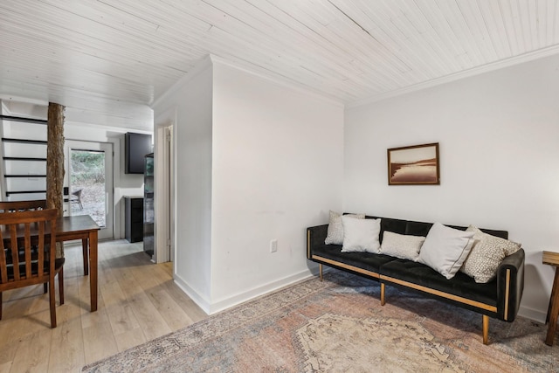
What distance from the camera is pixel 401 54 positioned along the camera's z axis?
2271mm

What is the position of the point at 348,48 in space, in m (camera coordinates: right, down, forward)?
(0.58, -1.17, 2.15)

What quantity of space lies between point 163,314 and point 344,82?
3030 mm

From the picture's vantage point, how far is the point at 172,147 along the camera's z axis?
11.3ft

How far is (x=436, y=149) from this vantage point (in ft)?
9.30

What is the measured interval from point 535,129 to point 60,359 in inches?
165

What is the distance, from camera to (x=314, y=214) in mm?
3283

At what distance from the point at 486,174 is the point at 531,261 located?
2.83ft

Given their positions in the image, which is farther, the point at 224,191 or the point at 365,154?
the point at 365,154

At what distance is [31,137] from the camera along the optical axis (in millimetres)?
4043

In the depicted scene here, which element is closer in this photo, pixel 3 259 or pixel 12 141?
pixel 3 259

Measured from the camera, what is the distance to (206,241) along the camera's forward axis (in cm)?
243

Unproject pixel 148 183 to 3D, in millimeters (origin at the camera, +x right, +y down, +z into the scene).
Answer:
(-2136, -57, 4125)

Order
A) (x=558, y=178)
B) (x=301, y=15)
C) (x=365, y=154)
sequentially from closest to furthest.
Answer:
(x=301, y=15)
(x=558, y=178)
(x=365, y=154)

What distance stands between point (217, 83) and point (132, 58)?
79cm

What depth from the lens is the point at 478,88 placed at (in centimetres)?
257

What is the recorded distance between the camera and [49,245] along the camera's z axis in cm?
213

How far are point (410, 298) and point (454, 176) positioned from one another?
4.51 feet

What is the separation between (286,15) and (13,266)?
274 cm

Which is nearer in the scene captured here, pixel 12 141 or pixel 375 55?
pixel 375 55

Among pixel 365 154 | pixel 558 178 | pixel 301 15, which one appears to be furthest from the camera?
pixel 365 154

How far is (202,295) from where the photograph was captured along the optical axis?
2.47 meters

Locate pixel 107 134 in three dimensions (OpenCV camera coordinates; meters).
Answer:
(-3.46, -1.04, 5.12)
